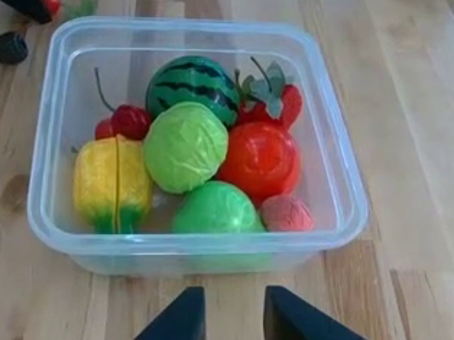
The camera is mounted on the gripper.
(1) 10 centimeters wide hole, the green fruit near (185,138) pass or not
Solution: yes
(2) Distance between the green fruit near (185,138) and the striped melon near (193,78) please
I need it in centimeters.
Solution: 5.7 centimeters
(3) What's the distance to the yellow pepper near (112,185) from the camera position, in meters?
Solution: 0.267 meters
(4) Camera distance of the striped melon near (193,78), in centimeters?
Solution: 29.1 centimeters
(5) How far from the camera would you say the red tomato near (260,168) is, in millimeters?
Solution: 284 millimeters
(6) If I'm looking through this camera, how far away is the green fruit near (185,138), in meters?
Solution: 0.256 meters
